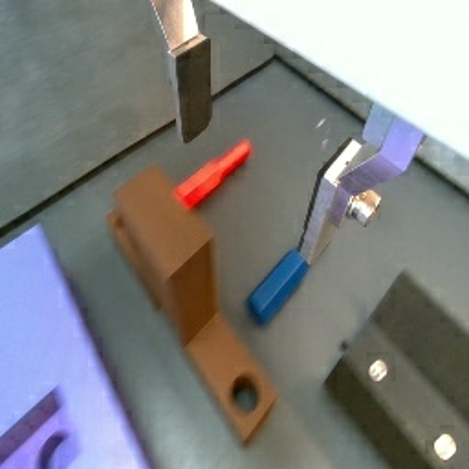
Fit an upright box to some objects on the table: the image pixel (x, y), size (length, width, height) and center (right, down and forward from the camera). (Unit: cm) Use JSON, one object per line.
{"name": "brown bracket", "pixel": [169, 246], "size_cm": [17.4, 3.2, 10.0], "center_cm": [-4.2, 2.4, 20.0]}

